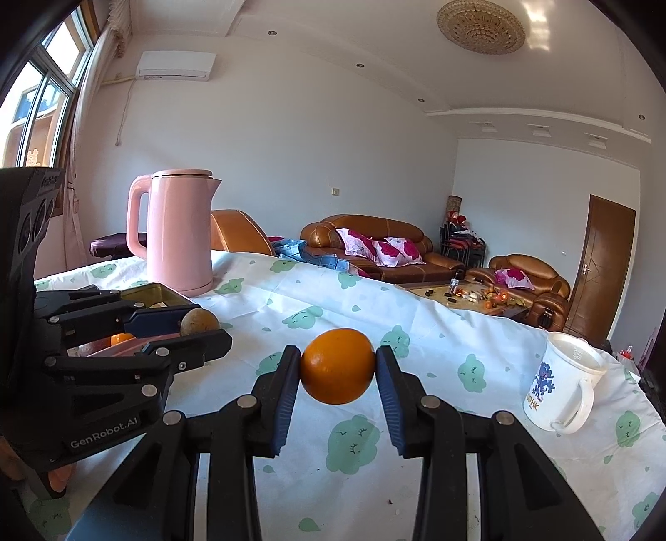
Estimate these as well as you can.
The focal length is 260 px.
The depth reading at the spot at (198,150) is 1.93 m.
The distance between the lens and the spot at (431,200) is 3.93 m.
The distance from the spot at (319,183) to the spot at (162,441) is 3.00 m.
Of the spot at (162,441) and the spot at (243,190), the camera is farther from the spot at (243,190).
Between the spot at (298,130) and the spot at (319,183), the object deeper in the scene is the spot at (319,183).
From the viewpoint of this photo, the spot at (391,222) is 3.27 m away.
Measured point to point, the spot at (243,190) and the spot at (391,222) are 1.92 m apart.
